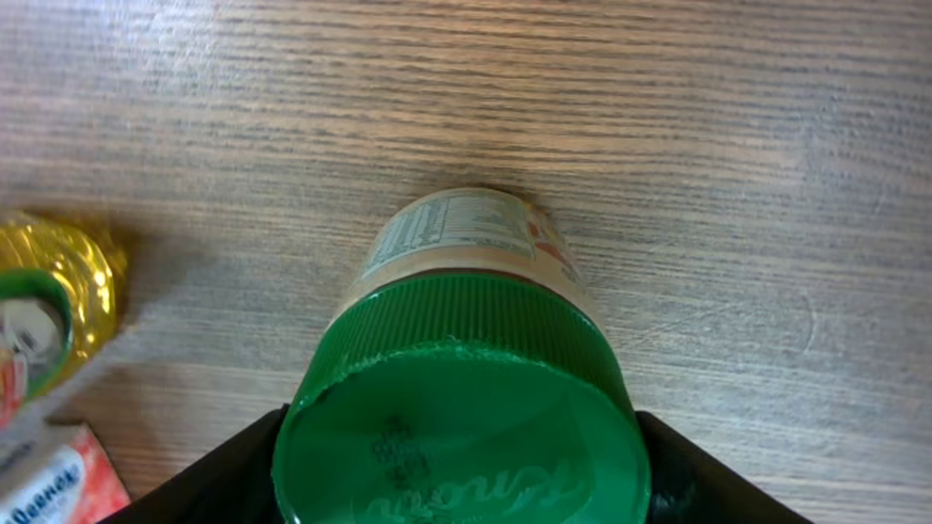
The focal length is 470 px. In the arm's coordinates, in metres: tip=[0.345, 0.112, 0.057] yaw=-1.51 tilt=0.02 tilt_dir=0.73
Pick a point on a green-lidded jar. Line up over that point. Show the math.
Green-lidded jar: at (460, 424)
Where the gripper would land: (460, 434)
Error right in the picture ≈ 0.001 m
Error up in the picture ≈ 0.018 m
Picture right, in the arm's axes = (cos(yaw), sin(yaw)) = (cos(-1.51), sin(-1.51)) = (0.061, -0.998)
Picture up, in the arm's axes = (-sin(yaw), cos(yaw)) = (0.998, 0.061)
Move = error right · picture right + error up · picture up = 0.001 · (0.061, -0.998) + 0.018 · (0.998, 0.061) = (0.018, 0.000) m
Goal = tip + move = (0.345, 0.112) + (0.018, 0.000) = (0.363, 0.112) m
Length of the move = √(0.018² + 0.000²) = 0.018 m
Lined up before moving (within 0.02 m)? 0.018 < 0.02, so yes
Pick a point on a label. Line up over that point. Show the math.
Label: at (471, 227)
Where the gripper would land: (460, 434)
Error right in the picture ≈ 0.002 m
Error up in the picture ≈ 0.034 m
Picture right, in the arm's axes = (cos(yaw), sin(yaw)) = (cos(-1.51), sin(-1.51)) = (0.061, -0.998)
Picture up, in the arm's axes = (-sin(yaw), cos(yaw)) = (0.998, 0.061)
Move = error right · picture right + error up · picture up = 0.002 · (0.061, -0.998) + 0.034 · (0.998, 0.061) = (0.034, 0.000) m
Goal = tip + move = (0.345, 0.112) + (0.034, 0.000) = (0.379, 0.112) m
Length of the move = √(0.034² + 0.000²) = 0.034 m
Lined up before moving (within 0.02 m)? 0.034 ≥ 0.02, so no
